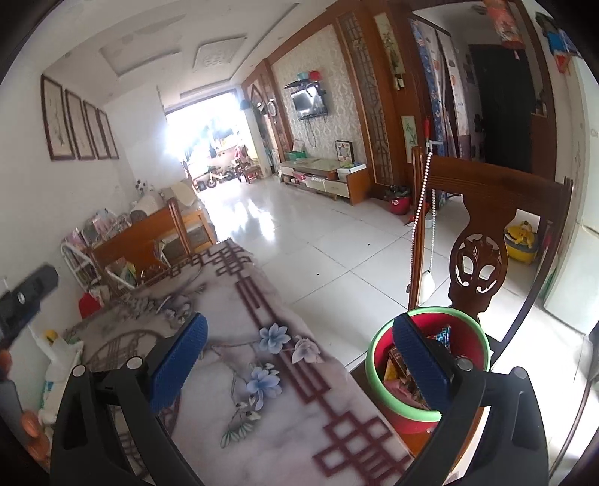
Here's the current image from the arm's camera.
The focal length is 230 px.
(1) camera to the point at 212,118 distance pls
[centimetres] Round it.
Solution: approx. 450 centimetres
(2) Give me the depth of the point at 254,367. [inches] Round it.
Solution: approx. 13 inches
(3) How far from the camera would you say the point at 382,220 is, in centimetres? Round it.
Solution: approx. 215 centimetres
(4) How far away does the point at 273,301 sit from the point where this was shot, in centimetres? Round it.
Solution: approx. 47 centimetres
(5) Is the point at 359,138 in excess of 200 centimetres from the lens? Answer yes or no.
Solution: yes
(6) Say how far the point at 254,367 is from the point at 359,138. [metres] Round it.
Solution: approx. 2.71 metres
